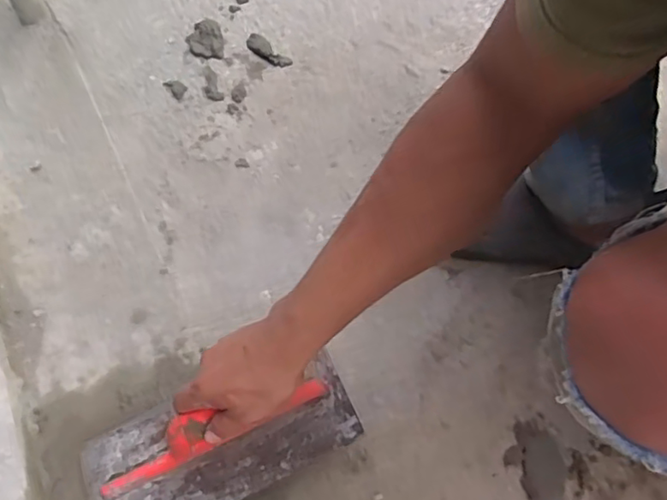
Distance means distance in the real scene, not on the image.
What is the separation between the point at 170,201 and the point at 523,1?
54.4 centimetres

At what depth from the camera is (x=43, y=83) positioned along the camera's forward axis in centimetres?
86.5

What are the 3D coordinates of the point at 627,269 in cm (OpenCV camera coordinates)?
(14.7, 1.0, 30.5)

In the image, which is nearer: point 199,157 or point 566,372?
point 566,372

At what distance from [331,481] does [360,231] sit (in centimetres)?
28.6

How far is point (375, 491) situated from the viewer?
1.853 ft

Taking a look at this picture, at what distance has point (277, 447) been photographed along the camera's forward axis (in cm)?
55.1

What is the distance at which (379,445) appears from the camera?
1.925ft

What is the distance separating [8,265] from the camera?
2.389 ft

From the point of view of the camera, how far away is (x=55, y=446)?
0.60m

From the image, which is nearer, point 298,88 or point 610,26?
point 610,26

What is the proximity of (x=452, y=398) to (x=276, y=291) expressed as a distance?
0.23 metres

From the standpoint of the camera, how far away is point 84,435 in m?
0.61

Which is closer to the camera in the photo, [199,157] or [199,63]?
[199,157]

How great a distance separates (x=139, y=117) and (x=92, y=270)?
0.801ft

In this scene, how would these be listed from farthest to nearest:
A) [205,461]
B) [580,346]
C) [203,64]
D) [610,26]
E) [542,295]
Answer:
[203,64]
[542,295]
[205,461]
[580,346]
[610,26]

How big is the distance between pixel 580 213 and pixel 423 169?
28.6 cm

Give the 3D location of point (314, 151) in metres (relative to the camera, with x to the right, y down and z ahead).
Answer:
(-0.026, -0.131, 0.790)

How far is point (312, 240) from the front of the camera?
2.329ft

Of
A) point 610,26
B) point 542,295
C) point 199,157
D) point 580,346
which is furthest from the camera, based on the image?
point 199,157

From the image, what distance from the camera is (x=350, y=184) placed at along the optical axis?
741 mm

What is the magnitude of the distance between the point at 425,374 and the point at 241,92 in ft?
1.57

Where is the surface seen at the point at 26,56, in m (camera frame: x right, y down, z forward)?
(-0.475, -0.297, 0.897)
